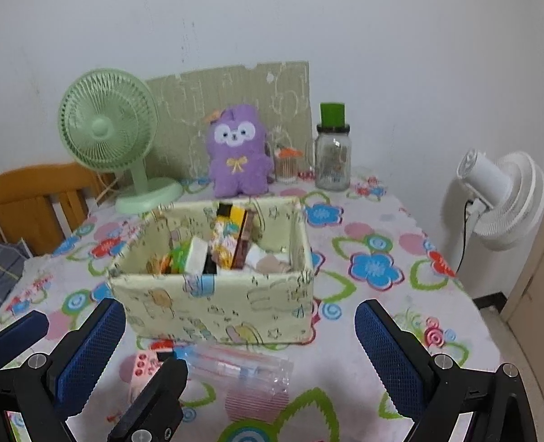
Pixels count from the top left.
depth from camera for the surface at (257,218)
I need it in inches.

It's about 14.1 inches away.

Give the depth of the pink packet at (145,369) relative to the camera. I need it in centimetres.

23.1 centimetres from the camera.

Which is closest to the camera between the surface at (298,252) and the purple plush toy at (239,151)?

The closer one is the surface at (298,252).

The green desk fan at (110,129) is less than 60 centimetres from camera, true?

yes

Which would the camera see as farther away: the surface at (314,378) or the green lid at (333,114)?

Probably the green lid at (333,114).

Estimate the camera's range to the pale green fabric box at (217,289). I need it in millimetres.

It's roughly 226 millimetres from the lens.

